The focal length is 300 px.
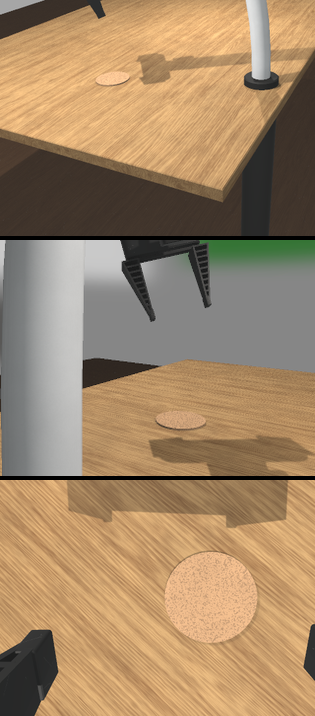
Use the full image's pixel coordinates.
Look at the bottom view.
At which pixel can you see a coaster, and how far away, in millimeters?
(210, 597), 323 millimeters

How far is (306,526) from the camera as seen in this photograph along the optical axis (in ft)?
0.986

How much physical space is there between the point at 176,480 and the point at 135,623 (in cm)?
16.8

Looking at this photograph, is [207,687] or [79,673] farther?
[79,673]

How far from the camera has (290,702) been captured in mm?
314

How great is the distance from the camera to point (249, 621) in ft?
1.034

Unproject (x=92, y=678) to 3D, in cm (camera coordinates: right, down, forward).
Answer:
(-8.1, 10.1, 36.8)

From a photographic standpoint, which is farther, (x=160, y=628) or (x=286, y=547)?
(x=160, y=628)

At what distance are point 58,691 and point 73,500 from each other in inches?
9.56

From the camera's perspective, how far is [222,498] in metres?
0.318

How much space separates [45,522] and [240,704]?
1.044 feet

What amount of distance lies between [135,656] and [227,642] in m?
0.108

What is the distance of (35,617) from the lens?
0.383m

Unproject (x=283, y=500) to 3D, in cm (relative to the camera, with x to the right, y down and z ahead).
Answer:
(12.8, -9.9, 30.4)

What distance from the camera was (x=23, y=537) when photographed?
379 millimetres

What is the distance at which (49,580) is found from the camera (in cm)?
37.4

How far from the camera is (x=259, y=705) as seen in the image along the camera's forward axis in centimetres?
32.2
